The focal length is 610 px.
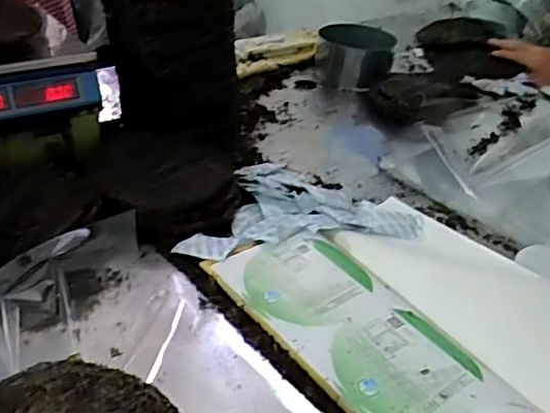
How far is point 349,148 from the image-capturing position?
3.917ft

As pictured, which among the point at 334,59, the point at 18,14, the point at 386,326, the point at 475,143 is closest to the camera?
the point at 386,326

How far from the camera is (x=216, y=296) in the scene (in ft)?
2.477

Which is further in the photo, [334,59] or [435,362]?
[334,59]

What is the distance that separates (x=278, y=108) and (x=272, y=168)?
32.9cm

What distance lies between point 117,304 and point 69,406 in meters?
0.308

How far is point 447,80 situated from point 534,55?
0.191 meters

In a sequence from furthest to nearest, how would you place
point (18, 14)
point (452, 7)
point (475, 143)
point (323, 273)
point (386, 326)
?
point (452, 7), point (475, 143), point (18, 14), point (323, 273), point (386, 326)

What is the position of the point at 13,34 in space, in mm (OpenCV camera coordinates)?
(-370, -244, 846)

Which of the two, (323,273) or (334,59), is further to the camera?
(334,59)

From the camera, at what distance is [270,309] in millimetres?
723

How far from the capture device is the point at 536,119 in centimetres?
140.7

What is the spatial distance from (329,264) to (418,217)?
0.216 meters

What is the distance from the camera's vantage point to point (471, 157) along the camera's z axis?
114.9 cm

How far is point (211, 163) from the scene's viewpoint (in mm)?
903

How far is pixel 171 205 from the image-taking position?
31.89 inches

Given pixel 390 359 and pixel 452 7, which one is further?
pixel 452 7

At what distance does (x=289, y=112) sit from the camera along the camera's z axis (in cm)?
129.6

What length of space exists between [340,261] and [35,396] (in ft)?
1.534

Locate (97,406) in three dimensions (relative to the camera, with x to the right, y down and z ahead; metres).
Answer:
(-0.126, 0.141, 0.425)

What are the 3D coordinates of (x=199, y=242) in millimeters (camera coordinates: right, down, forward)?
(-103, 49, 827)

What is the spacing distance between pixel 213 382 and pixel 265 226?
0.265 m

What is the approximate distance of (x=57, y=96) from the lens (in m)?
0.875
